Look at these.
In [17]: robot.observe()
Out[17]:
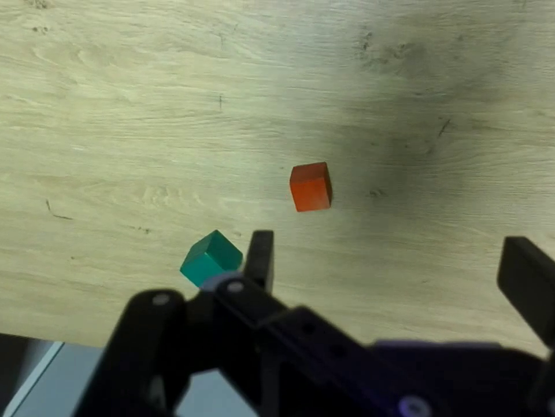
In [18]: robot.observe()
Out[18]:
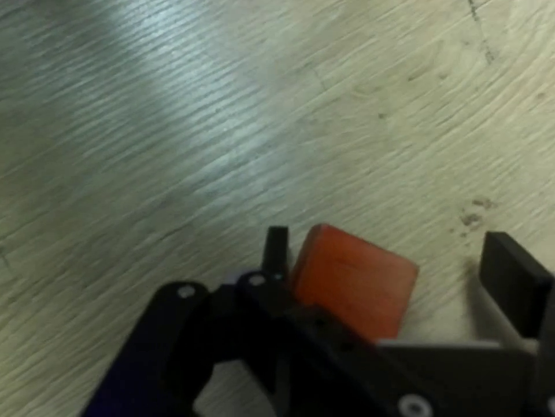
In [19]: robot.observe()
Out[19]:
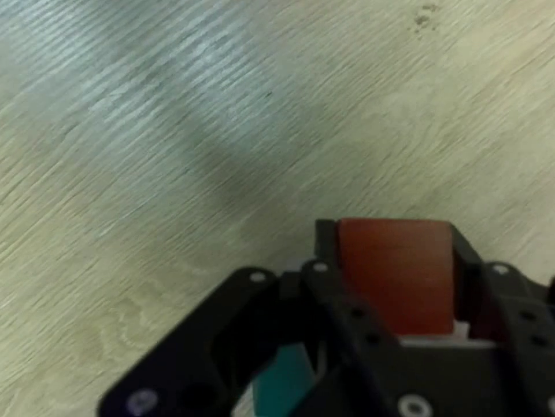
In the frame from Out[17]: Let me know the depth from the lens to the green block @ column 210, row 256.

21.1 inches

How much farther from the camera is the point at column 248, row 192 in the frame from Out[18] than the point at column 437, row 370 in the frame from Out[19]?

4.3 inches

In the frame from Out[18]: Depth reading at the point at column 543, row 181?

8.0 inches

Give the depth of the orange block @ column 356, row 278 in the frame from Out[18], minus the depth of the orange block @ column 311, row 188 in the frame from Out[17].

-12.1 inches

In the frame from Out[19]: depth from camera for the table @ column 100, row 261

10.6 inches

